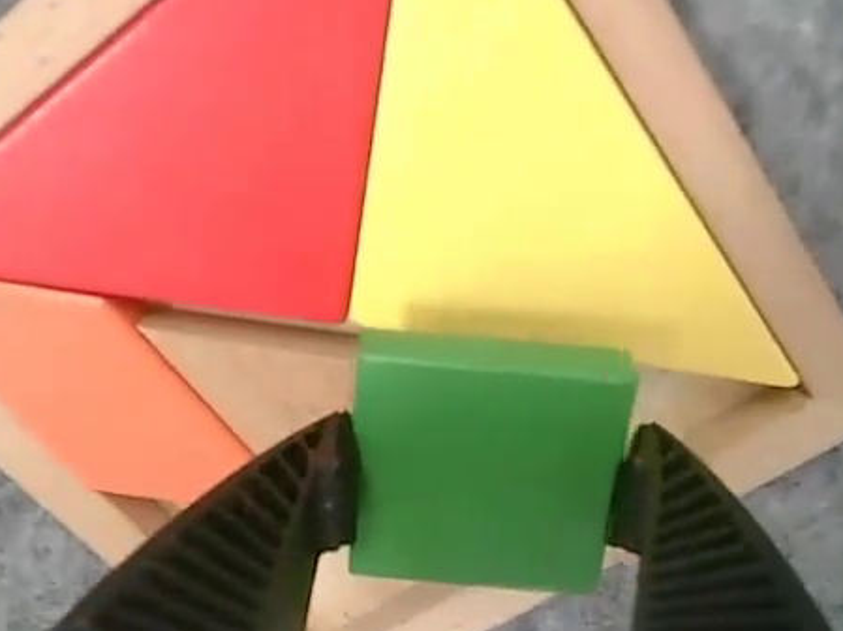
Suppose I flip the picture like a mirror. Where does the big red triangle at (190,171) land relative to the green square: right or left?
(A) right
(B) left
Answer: A
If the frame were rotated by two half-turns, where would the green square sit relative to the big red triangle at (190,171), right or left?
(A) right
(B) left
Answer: A
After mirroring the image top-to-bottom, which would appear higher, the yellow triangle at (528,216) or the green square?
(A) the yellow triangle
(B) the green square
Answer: B
